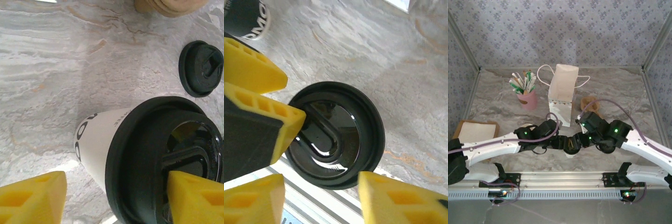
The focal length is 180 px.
### How far apart sideways are the gripper tips and the dark cup near column 239, row 19, and in what direction?
[A] 10.5 centimeters to the left
[B] 10.5 centimeters to the right
[A] 10.5 centimeters to the left

### Please estimate how far the dark cup near column 239, row 19 lies ahead of the gripper tips along its pointing axis.
[A] 72.3 centimeters
[B] 19.5 centimeters
[C] 139.0 centimeters
[D] 37.6 centimeters
[B] 19.5 centimeters

